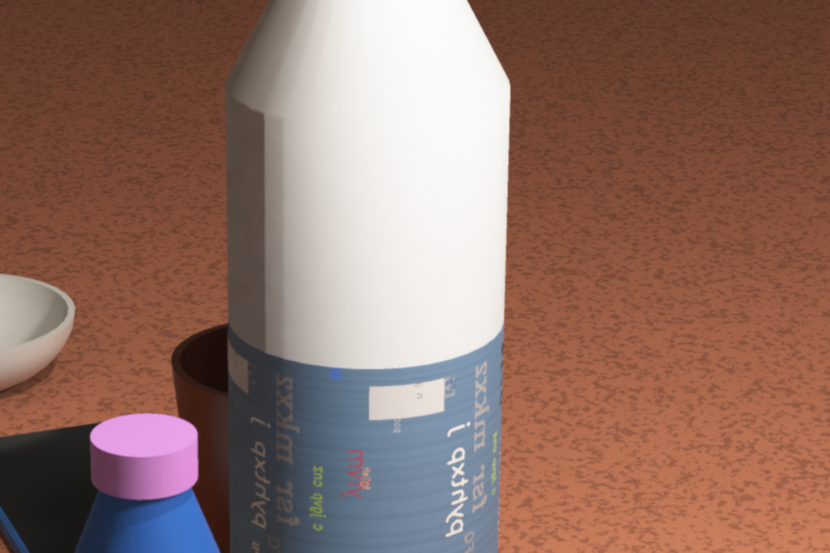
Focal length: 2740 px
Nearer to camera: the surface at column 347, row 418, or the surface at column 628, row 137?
the surface at column 347, row 418
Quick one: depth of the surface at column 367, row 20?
31.9 inches
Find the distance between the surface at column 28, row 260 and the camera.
53.6 inches
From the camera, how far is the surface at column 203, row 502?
37.8 inches
